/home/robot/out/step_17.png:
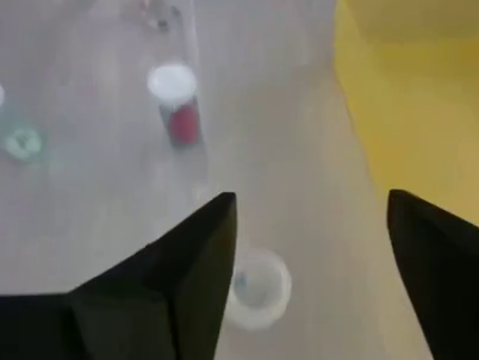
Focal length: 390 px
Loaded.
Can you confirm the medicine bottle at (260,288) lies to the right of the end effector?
No
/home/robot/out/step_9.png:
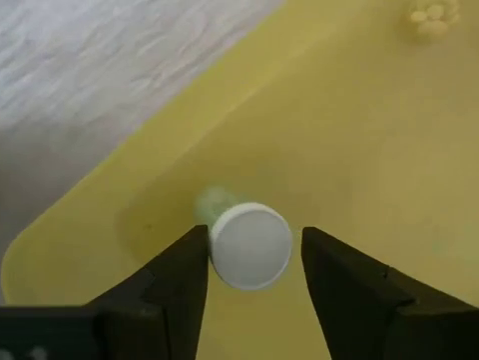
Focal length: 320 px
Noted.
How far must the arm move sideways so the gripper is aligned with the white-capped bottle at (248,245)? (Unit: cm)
Left: 0.3cm
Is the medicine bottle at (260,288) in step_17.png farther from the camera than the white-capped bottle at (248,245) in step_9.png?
Yes
